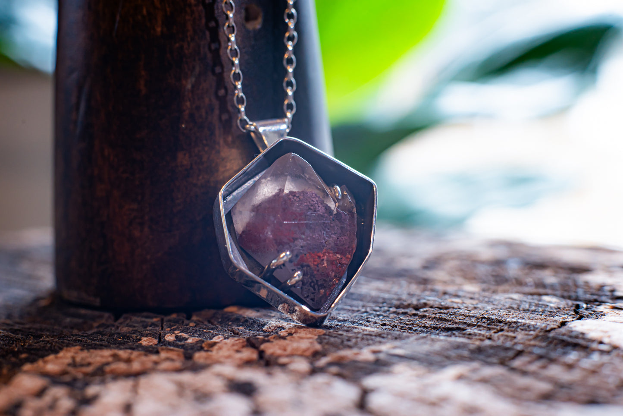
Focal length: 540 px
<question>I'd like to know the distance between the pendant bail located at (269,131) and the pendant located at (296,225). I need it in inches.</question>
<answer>0.7 inches</answer>
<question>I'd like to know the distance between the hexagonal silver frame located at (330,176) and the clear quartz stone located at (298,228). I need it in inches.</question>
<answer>0.4 inches</answer>
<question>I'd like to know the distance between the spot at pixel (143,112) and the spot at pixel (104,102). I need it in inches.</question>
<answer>0.3 inches</answer>
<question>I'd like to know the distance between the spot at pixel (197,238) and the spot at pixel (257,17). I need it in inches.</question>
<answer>1.5 inches</answer>
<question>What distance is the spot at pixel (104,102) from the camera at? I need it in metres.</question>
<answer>Maybe 0.089 metres.</answer>
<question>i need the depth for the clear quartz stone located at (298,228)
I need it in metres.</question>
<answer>I'd say 0.085 metres.</answer>
